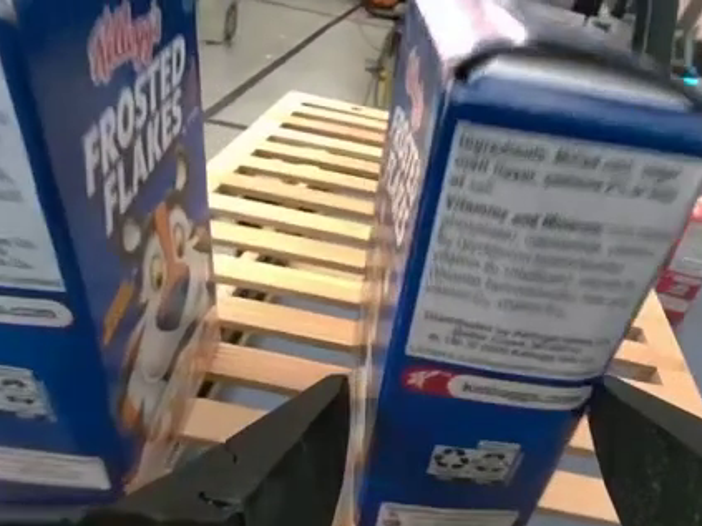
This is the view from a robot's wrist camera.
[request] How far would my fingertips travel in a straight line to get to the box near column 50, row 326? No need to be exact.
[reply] From the end effector fingertips to the box near column 50, row 326 it is 8 centimetres.
